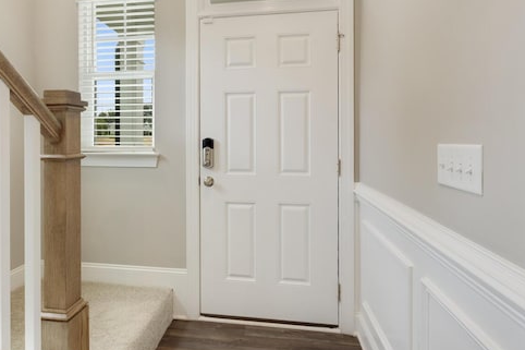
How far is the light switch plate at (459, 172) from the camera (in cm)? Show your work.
Edges: (465, 143), (465, 191)
Real size ≈ 14.1 cm
Apparent size = 191 - 143 = 48 px
Focal length ≈ 330 px
Distance from the camera = focal length × real size / apparent size = 330 × 14.1 / 48 = 96.9 cm
